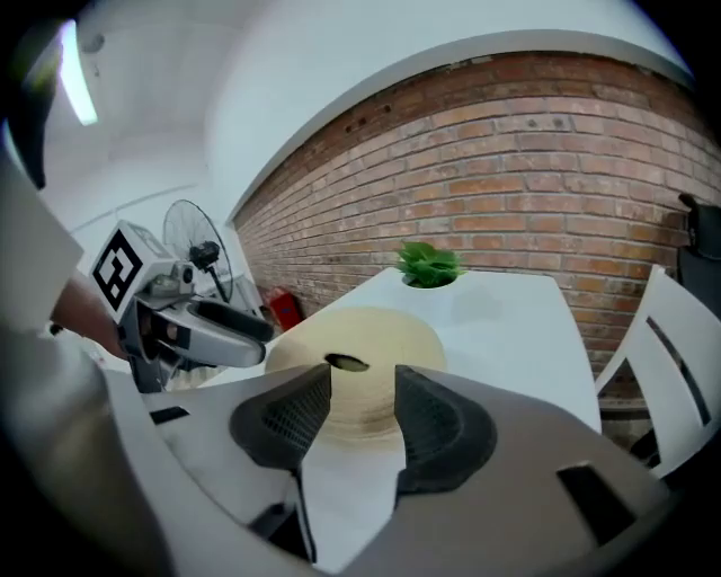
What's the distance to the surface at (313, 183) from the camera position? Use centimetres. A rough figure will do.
85 centimetres

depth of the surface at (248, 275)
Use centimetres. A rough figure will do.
242 centimetres

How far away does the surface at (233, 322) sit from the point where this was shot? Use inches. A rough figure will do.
7 inches

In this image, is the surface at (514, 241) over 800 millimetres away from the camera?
no

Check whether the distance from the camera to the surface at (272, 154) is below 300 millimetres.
no

